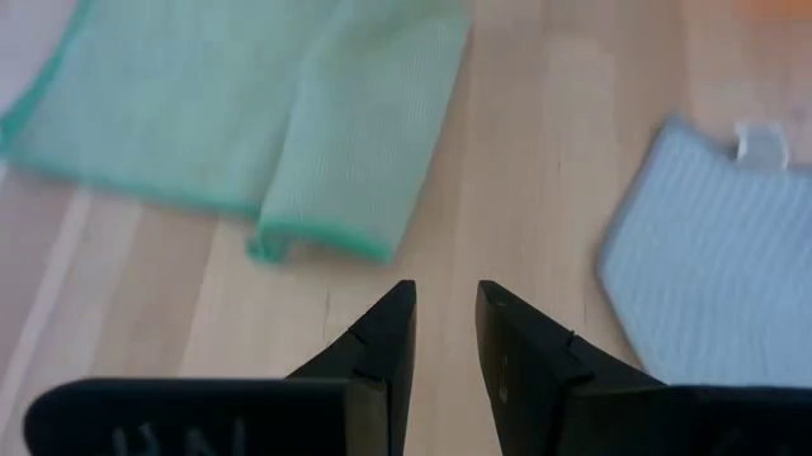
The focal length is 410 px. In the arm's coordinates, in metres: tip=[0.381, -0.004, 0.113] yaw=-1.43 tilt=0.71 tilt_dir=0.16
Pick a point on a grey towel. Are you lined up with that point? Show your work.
Grey towel: pixel (723, 274)
Where the gripper would land if lowered straight down: (433, 344)
Offset right in the picture: about 0.158 m
Offset up in the picture: about 0.035 m
Picture right, in the arm's axes = (cos(yaw), sin(yaw)) = (cos(-1.43), sin(-1.43)) = (0.140, -0.990)
Picture up, in the arm's axes = (-sin(yaw), cos(yaw)) = (0.990, 0.140)
Move = offset right * picture right + offset up * picture up = 0.158 * (0.140, -0.990) + 0.035 * (0.990, 0.140) = (0.057, -0.152) m
New position = tip + move = (0.381, -0.004) + (0.057, -0.152) = (0.438, -0.156) m
Distance to move = sqrt(0.057^2 + (-0.152)^2) = 0.162 m
Lined up (within 0.02 m)? 0.162 >= 0.02, so no
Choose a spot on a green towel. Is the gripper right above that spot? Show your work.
Green towel: pixel (274, 114)
Where the gripper would land if lowered straight down: (433, 344)
Offset right in the picture: about -0.096 m
Offset up in the picture: about 0.139 m
Picture right, in the arm's axes = (cos(yaw), sin(yaw)) = (cos(-1.43), sin(-1.43)) = (0.140, -0.990)
Picture up, in the arm's axes = (-sin(yaw), cos(yaw)) = (0.990, 0.140)
Move = offset right * picture right + offset up * picture up = -0.096 * (0.140, -0.990) + 0.139 * (0.990, 0.140) = (0.124, 0.115) m
New position = tip + move = (0.381, -0.004) + (0.124, 0.115) = (0.505, 0.111) m
Distance to move = sqrt(0.124^2 + 0.115^2) = 0.169 m
Lined up (within 0.02 m)? 0.169 >= 0.02, so no
